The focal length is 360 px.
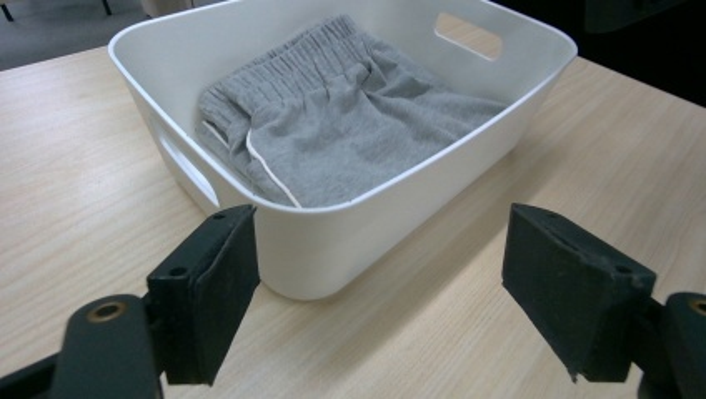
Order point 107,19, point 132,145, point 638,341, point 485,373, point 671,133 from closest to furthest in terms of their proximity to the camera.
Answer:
point 638,341 → point 485,373 → point 132,145 → point 671,133 → point 107,19

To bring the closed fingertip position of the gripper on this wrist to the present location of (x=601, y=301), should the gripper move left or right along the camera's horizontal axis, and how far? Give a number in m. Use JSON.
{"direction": "right", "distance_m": 0.036}

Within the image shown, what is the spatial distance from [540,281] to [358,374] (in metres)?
0.136

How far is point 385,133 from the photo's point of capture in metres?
0.288

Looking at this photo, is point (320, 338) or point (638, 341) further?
point (320, 338)

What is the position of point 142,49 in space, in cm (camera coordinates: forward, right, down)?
(23.2, -13.6, -9.8)

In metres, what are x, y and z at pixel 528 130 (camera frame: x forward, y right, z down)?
(0.353, 0.172, -0.068)

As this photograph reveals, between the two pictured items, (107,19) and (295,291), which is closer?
(295,291)

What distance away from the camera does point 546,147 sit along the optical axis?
0.337m

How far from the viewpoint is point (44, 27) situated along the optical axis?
1845 mm

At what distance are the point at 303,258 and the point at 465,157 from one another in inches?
4.18

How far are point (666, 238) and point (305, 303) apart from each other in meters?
0.277

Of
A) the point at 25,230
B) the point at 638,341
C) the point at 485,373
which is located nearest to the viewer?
the point at 638,341

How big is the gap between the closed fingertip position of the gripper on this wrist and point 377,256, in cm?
11.0

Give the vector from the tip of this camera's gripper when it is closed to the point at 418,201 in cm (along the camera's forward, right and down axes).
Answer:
(8.7, 2.7, -0.6)

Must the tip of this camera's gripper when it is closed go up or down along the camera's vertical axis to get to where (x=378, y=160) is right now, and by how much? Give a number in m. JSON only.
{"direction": "up", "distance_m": 0.037}

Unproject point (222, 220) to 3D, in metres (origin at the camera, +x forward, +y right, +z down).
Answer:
(0.085, -0.031, 0.005)

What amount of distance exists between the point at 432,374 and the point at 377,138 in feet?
0.554

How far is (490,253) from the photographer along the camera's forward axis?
0.822 ft

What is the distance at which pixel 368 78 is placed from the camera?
1.048 ft

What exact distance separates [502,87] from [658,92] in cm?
25.8

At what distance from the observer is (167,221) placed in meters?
0.244

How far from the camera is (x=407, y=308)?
0.218 metres

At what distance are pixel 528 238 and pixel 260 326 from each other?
0.161 meters

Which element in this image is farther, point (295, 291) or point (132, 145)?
point (132, 145)

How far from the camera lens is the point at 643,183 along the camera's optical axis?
315mm

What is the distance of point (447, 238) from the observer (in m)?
0.256
